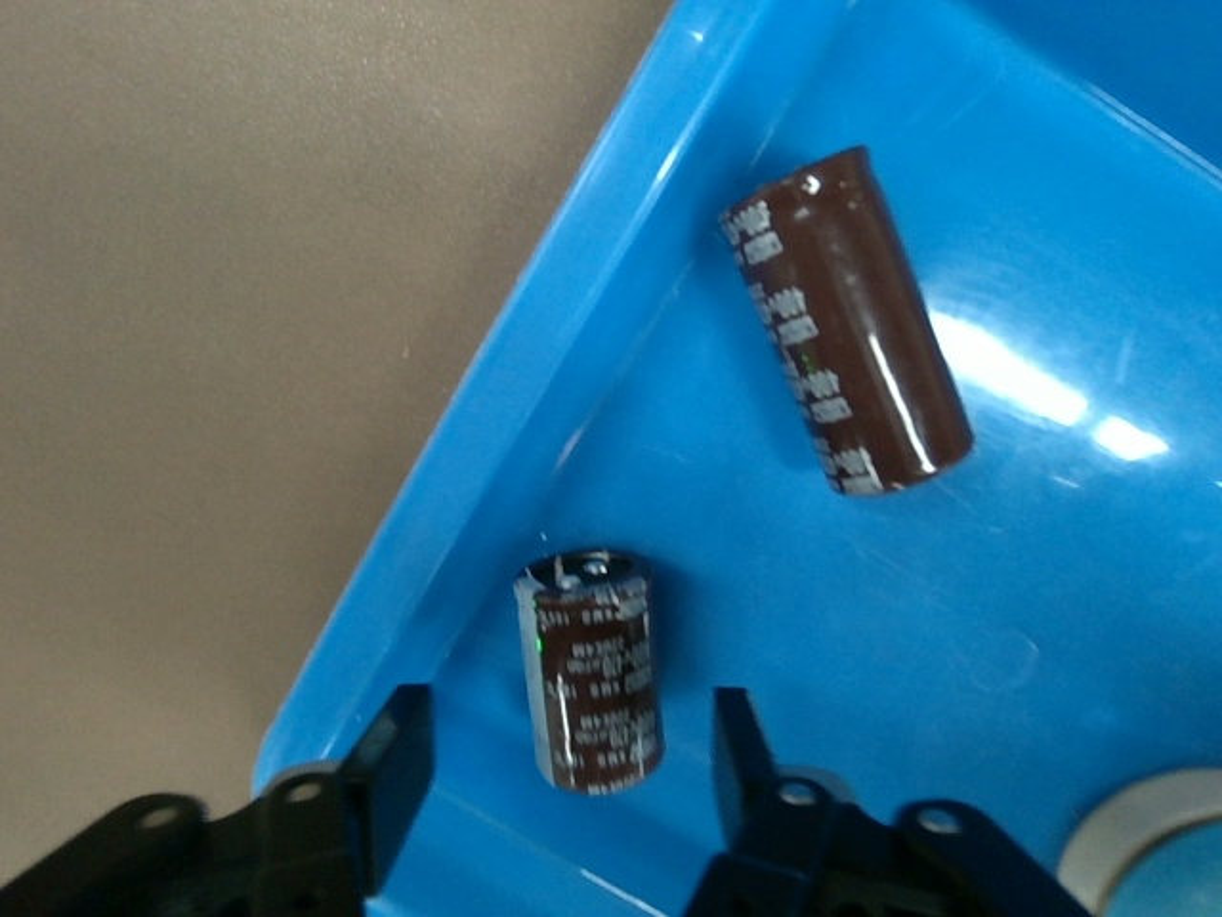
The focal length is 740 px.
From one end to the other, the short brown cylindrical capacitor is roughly 5.2 cm.
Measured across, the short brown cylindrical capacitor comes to 2.7 cm.
